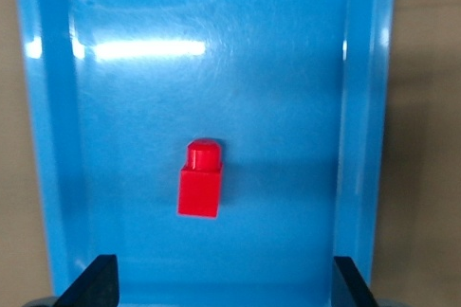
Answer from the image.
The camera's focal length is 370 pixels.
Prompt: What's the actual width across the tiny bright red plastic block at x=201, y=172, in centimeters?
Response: 3.1

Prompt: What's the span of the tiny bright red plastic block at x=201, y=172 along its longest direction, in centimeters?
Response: 5.9

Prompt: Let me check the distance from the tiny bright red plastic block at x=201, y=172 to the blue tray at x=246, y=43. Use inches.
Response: 4.2

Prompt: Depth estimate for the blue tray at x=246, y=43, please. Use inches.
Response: 11.3

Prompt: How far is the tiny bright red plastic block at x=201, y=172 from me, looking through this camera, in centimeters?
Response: 28.1

